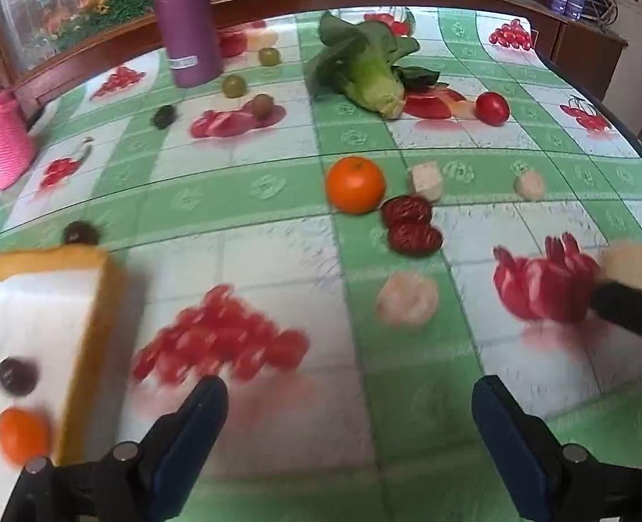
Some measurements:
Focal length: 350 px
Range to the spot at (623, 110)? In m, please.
0.977 m from the camera.

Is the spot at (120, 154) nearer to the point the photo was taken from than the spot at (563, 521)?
Nope.

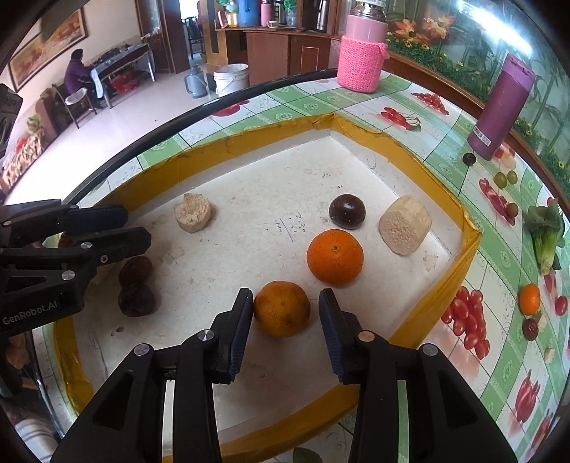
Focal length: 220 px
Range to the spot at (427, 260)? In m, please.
0.150 m from the camera.

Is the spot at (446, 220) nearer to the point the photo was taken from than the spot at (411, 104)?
Yep.

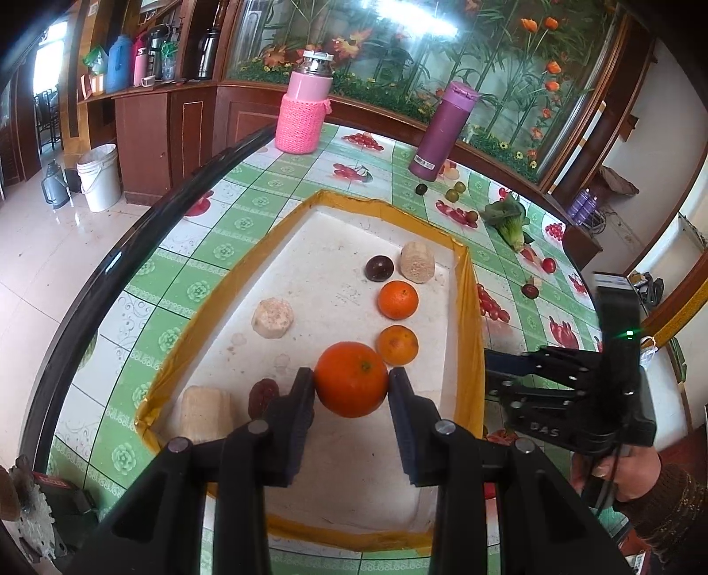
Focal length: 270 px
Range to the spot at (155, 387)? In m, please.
0.117 m from the camera.

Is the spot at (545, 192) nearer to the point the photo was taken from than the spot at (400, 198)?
Nope.

